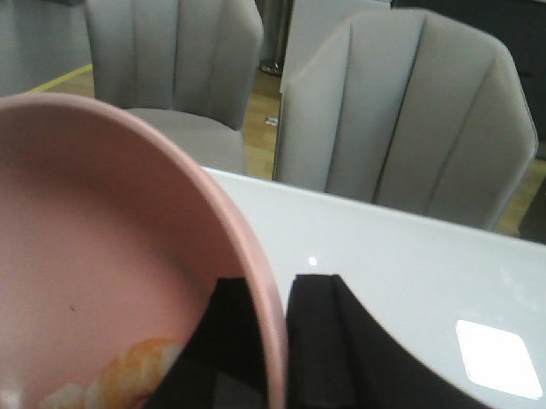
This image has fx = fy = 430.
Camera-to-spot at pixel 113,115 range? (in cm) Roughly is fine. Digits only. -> 11
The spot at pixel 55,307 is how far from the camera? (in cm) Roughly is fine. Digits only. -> 15
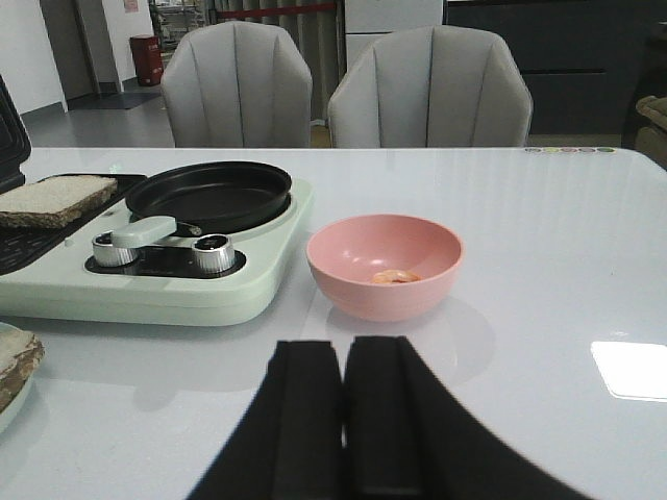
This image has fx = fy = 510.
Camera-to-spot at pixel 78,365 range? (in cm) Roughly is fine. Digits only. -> 40
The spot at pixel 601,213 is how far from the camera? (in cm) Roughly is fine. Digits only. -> 61
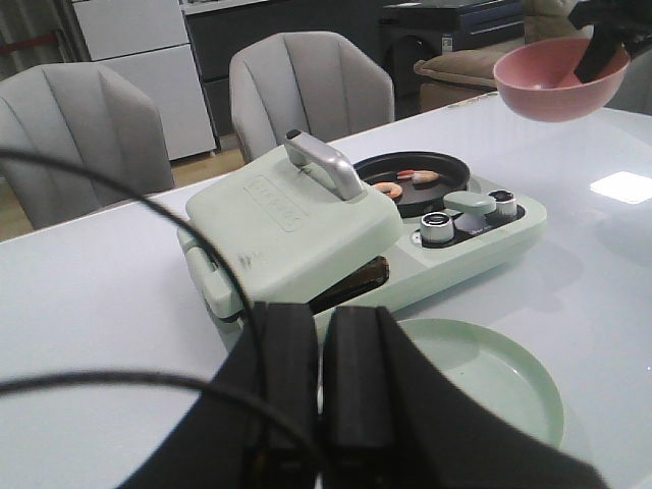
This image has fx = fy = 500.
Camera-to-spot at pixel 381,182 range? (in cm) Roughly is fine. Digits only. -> 66
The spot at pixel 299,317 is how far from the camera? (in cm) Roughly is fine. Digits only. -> 11
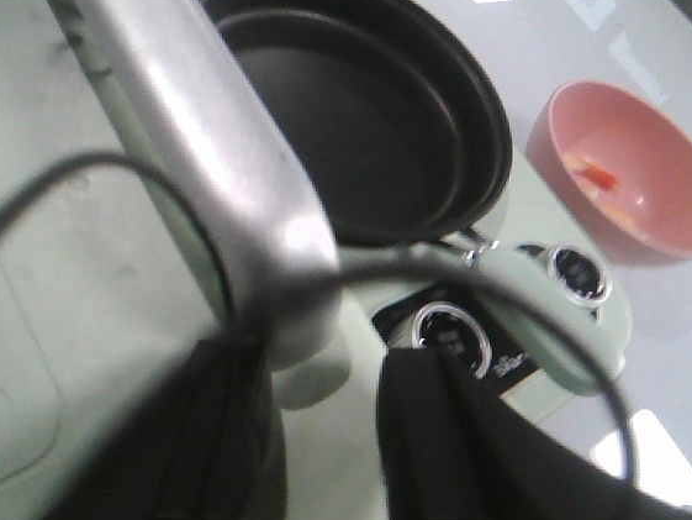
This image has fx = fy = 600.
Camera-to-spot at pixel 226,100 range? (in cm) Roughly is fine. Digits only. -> 12
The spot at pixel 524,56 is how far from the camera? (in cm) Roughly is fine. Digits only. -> 49
